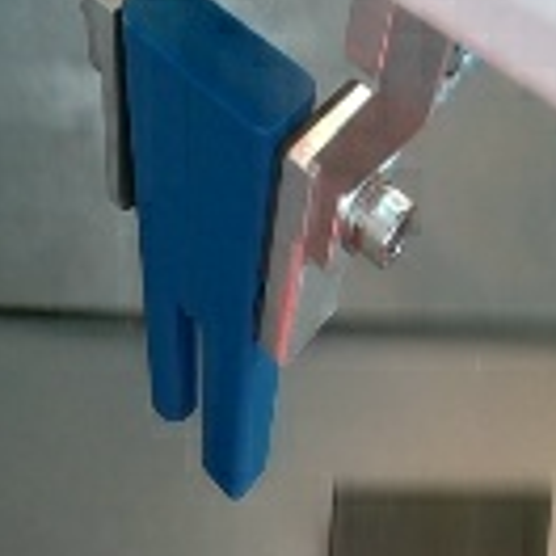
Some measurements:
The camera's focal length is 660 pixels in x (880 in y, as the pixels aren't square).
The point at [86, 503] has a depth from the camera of 34 centimeters.
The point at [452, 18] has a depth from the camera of 8 centimeters.
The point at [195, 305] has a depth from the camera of 14 centimeters.
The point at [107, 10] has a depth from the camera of 13 centimeters.
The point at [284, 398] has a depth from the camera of 42 centimeters.
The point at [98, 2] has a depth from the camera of 13 centimeters.
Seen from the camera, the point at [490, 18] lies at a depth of 7 centimeters.
